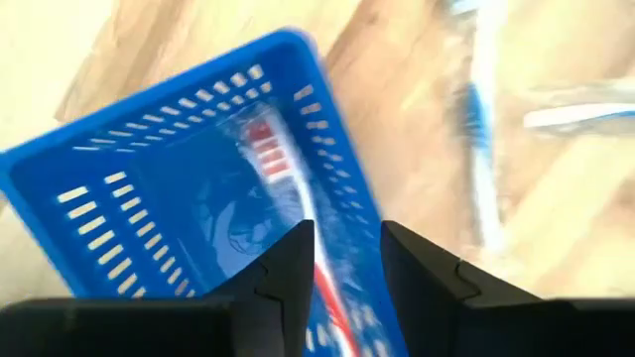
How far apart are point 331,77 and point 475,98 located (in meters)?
0.080

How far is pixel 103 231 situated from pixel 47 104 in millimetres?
74

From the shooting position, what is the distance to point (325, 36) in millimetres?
160

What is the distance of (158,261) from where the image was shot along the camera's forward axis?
6.34 inches

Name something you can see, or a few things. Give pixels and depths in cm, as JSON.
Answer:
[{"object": "red-and-white toothbrush", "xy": [280, 176], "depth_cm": 16.7}]

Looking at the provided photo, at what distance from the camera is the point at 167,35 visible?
0.501 ft

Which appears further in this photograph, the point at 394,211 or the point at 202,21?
the point at 394,211

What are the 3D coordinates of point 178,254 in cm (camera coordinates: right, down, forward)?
(-7.7, 3.9, 17.3)

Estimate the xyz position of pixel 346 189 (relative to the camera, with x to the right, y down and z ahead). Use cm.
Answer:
(1.2, 0.4, 14.8)

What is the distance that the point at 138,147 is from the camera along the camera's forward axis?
0.505ft

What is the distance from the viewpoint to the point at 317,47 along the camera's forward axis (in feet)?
0.526

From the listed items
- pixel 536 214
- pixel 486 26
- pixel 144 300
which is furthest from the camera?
pixel 536 214

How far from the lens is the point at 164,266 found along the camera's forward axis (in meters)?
0.164

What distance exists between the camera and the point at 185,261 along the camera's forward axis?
17.4cm

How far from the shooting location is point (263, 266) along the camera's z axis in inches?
2.87

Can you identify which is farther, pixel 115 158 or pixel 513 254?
pixel 513 254

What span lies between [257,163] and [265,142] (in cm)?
1.2

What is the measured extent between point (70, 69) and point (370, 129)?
150 millimetres
